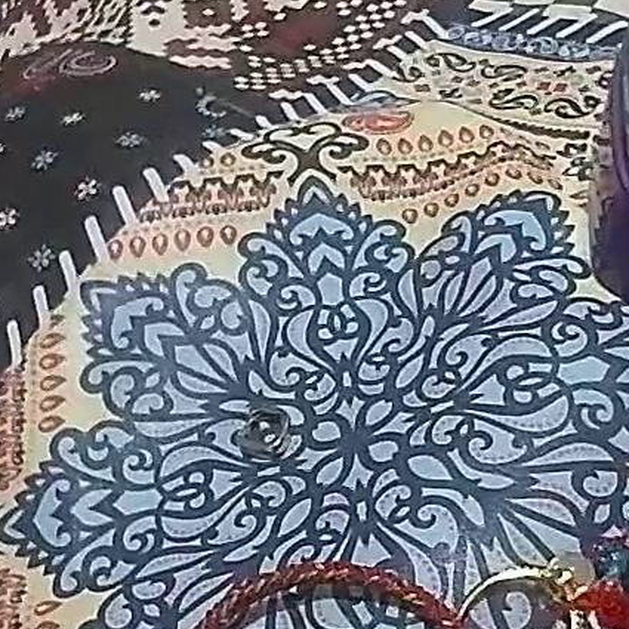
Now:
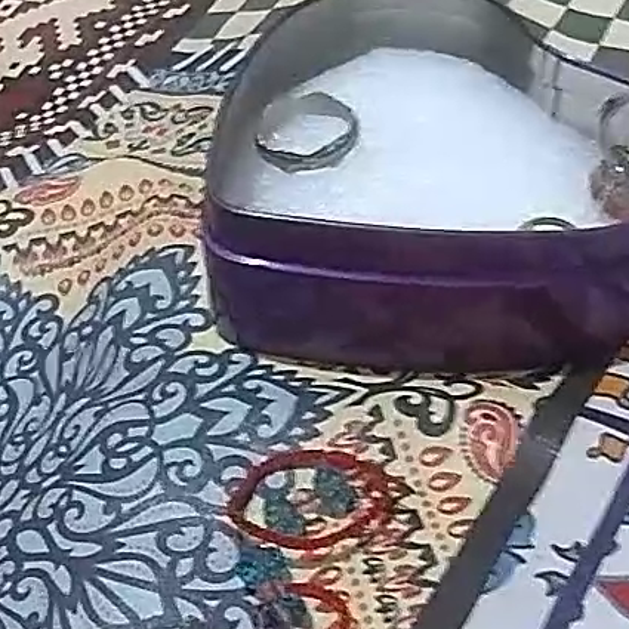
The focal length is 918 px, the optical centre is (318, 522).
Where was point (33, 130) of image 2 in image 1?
[328, 63]
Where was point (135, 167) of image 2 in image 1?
[461, 113]
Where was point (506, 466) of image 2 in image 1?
out of view
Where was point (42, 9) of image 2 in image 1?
out of view
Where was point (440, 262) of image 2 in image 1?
out of view
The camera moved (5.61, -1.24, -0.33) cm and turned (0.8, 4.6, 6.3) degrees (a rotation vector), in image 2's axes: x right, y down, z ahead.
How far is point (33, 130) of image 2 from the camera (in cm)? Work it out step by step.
Match in image 1: (328, 63)
Lens distortion: too large to triangulate
Depth by eye: about 25.5 cm
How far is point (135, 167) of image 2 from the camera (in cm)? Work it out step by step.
Match in image 1: (461, 113)
Lens distortion: too large to triangulate
Depth by eye: about 22.3 cm
